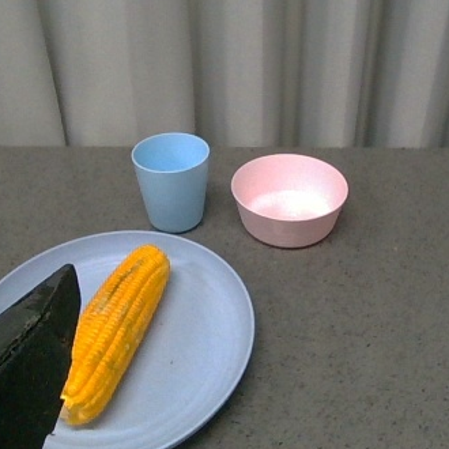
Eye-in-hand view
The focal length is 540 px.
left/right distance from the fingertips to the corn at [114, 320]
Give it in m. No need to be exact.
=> 0.10 metres left.
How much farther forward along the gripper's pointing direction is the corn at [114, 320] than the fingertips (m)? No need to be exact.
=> 0.20 metres.
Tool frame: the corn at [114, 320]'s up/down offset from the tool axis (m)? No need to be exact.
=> 0.23 metres down.
